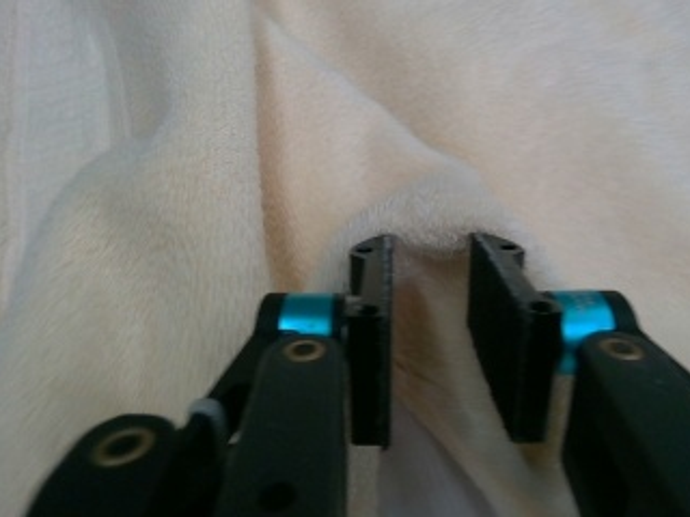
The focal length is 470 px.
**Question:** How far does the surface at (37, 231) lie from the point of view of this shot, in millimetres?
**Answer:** Depth: 159 millimetres.

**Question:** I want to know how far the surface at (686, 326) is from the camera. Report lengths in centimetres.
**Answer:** The depth is 12.6 centimetres.

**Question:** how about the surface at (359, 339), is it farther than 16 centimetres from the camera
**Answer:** no

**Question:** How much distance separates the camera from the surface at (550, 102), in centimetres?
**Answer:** Looks like 16.8 centimetres.

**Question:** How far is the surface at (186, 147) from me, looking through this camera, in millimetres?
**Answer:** The camera is 127 millimetres from the surface at (186, 147).

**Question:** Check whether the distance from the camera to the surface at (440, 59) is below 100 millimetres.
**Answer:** no

